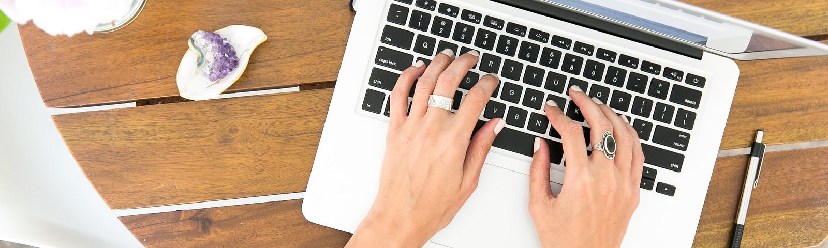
open gripper how much for the white shell dish?
Approximately 0.047 m.
Please, the length of the white shell dish?
Approximately 0.090 m.
Across, is the purple crystal bigger than 0.02 m?
Yes.
Camera distance of the white shell dish?
Approximately 0.452 m.
